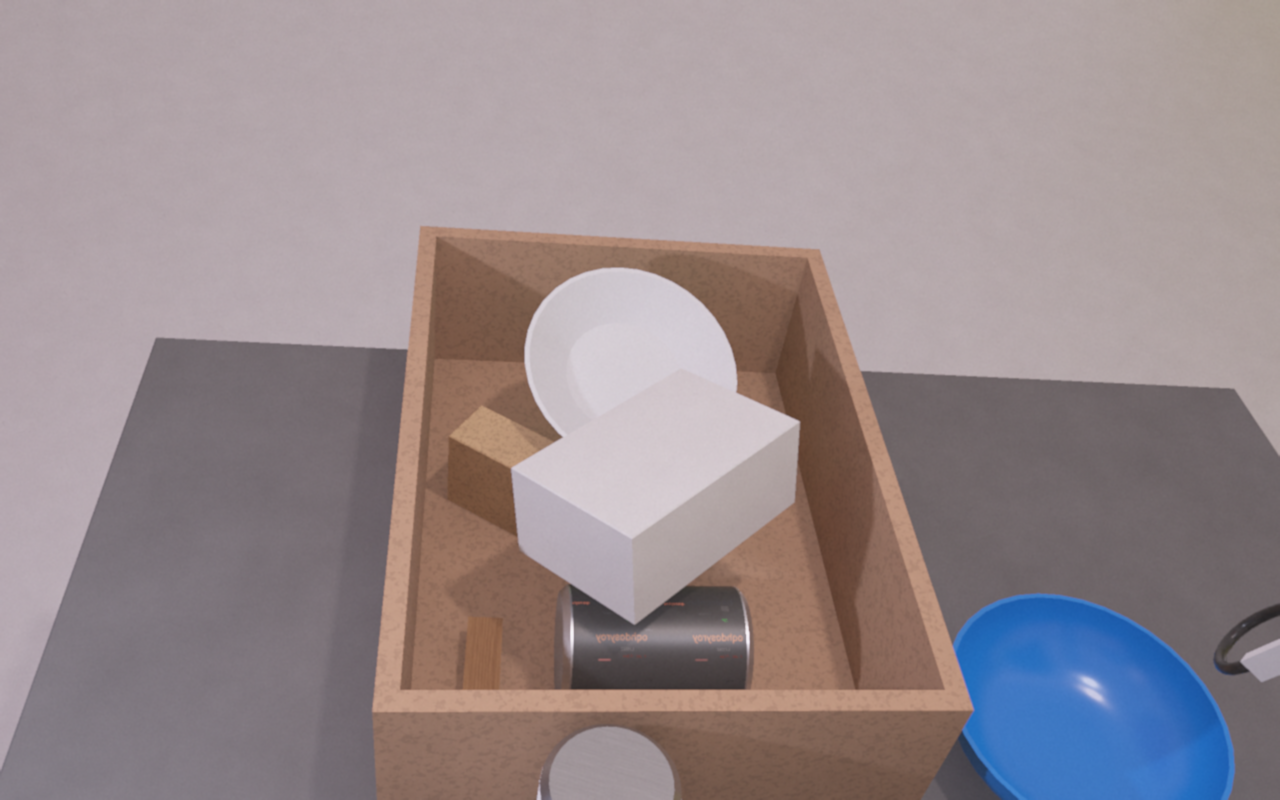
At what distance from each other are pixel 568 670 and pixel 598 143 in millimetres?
1887

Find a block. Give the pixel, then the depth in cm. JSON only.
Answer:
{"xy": [483, 653], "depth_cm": 68.8}

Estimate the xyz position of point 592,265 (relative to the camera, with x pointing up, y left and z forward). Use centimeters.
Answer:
(10.0, 3.5, 85.2)

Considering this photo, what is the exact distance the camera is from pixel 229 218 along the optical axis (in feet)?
6.700

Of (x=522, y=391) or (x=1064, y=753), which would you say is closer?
(x=1064, y=753)

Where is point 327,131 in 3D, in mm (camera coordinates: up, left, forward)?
(538, 626, 2295)

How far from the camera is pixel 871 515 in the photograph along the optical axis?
27.85 inches

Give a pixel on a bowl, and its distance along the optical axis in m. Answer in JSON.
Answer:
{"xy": [1086, 707], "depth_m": 0.735}

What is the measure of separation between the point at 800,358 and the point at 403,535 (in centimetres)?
37.1

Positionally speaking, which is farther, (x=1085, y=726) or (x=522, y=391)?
(x=522, y=391)

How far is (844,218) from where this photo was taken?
2.306 metres

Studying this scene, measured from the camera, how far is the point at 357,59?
252.7 cm

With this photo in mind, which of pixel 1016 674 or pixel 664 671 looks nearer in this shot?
pixel 664 671

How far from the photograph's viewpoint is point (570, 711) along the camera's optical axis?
553 millimetres

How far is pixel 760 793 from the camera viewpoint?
626 millimetres

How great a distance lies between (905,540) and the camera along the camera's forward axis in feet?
2.179

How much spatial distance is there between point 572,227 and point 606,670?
5.231ft

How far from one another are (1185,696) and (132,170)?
78.26 inches

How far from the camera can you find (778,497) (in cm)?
68.9
